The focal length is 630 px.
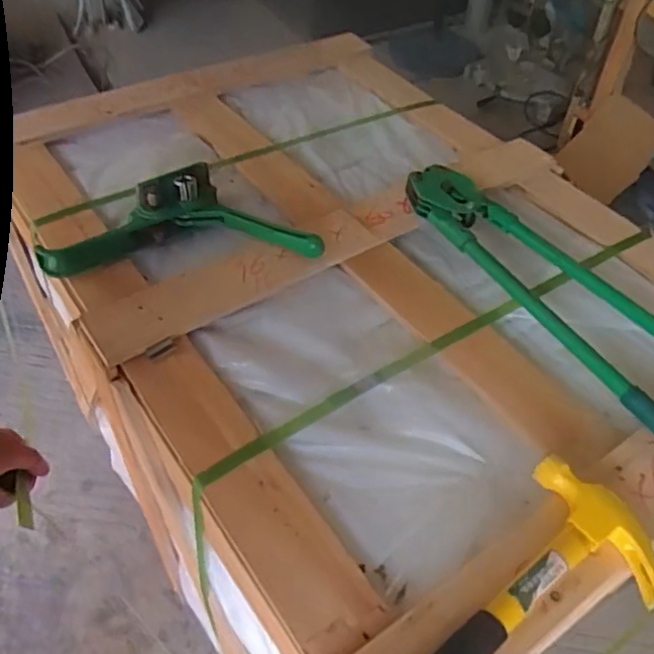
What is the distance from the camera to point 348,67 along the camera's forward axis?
48.96 inches

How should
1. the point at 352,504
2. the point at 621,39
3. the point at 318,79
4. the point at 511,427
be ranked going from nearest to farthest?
1. the point at 352,504
2. the point at 511,427
3. the point at 318,79
4. the point at 621,39

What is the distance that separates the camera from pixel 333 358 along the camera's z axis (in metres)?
0.73

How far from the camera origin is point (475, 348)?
0.75 m

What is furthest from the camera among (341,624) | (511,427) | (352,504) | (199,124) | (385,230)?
(199,124)

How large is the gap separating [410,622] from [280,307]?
405mm

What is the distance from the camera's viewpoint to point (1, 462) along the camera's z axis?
618 mm

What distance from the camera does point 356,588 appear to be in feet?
1.78

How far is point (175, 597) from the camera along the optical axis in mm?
1320

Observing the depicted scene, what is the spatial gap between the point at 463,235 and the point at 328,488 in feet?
1.26

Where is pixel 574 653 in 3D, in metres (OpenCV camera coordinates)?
(0.498, 0.656, 1.258)

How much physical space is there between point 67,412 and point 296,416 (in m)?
1.20

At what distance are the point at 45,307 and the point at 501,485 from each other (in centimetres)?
93.4

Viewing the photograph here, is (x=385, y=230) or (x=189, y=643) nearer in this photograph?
(x=385, y=230)

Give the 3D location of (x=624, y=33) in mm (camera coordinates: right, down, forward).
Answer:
(945, -932, 1990)

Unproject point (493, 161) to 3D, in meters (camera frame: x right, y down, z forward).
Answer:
(0.281, -0.280, 1.061)

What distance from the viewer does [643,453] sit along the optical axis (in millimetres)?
633

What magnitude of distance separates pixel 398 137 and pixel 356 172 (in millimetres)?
148

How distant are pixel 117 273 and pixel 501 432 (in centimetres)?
51.4

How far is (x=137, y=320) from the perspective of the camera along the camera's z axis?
2.402 feet

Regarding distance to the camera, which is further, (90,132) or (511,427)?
(90,132)

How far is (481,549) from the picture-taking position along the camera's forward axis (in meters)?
0.57
